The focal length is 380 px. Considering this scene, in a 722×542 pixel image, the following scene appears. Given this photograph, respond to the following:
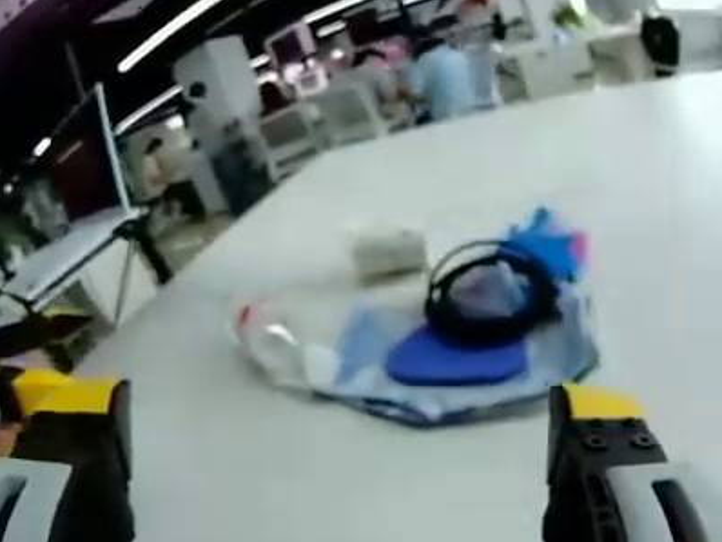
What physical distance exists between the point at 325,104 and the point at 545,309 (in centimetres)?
268.1

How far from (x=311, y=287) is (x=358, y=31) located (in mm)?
3413

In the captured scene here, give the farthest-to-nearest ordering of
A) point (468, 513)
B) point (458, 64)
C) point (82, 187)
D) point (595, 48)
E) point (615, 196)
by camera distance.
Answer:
point (595, 48), point (458, 64), point (82, 187), point (615, 196), point (468, 513)

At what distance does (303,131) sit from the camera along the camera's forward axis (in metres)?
2.850

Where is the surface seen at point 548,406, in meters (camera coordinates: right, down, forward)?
(0.124, 0.093, 0.224)

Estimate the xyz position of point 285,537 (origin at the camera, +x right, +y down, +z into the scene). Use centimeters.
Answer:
(-4.3, 17.4, 20.1)

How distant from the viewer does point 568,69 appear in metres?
2.518

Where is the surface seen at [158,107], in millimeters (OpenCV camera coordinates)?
(-2785, -2190, 4424)

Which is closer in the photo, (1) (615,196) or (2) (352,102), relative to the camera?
(1) (615,196)

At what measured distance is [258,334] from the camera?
325 millimetres

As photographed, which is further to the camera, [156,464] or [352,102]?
[352,102]

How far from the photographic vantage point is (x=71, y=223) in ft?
2.381

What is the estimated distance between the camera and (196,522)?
220 millimetres

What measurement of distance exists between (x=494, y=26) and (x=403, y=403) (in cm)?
578.6

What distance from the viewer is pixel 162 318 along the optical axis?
0.537m

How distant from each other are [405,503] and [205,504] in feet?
0.481

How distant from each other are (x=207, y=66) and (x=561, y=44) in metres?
4.270

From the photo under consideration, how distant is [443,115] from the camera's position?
2059 millimetres

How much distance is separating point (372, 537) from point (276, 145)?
10.244 feet

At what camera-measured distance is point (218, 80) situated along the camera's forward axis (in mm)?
4377

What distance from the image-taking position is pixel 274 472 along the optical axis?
0.252m

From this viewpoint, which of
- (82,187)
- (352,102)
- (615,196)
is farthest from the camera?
(352,102)

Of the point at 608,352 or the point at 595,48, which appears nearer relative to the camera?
the point at 608,352
